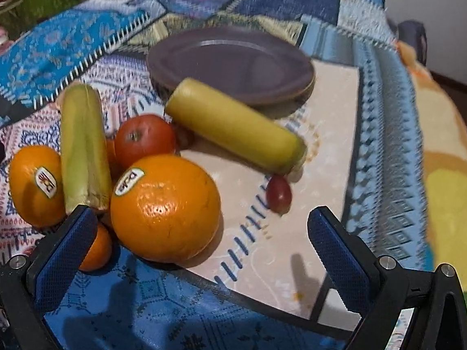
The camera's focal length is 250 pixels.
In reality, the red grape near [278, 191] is 2 centimetres wide.
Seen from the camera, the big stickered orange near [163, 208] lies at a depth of 12 centimetres.
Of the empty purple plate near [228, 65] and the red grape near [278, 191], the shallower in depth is the red grape.
